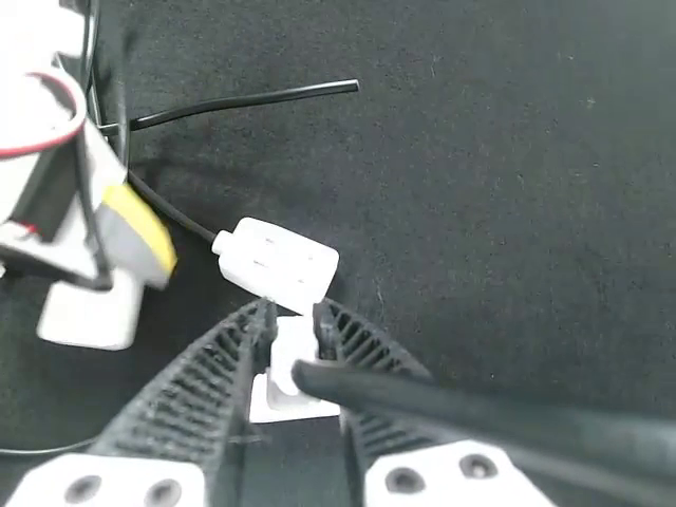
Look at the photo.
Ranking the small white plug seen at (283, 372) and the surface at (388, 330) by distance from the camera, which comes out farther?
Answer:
It's the surface at (388, 330).
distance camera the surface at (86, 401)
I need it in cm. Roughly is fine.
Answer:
The camera is 20 centimeters from the surface at (86, 401).
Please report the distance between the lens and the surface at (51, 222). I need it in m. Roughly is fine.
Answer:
Estimated at 0.15 meters.
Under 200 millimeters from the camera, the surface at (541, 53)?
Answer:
no
